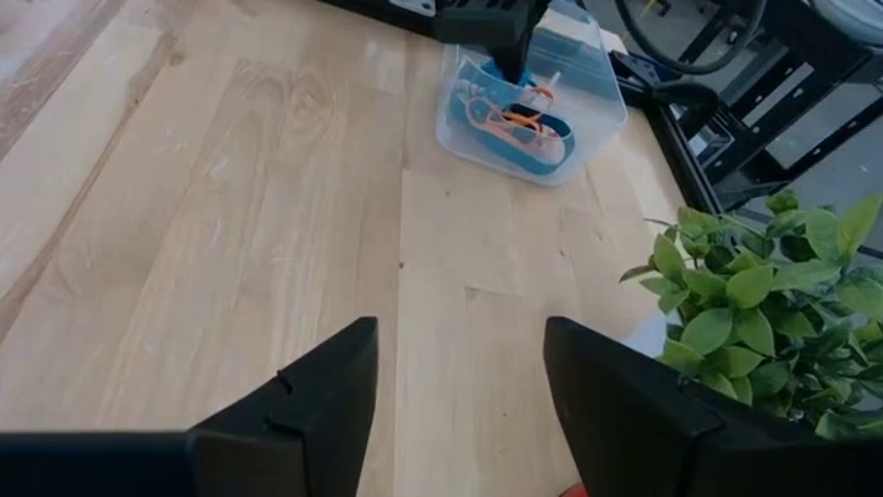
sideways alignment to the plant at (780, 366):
Right by 163 millimeters.
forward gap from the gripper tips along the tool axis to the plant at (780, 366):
96 millimeters.
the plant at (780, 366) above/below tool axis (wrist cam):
Down by 73 millimeters.
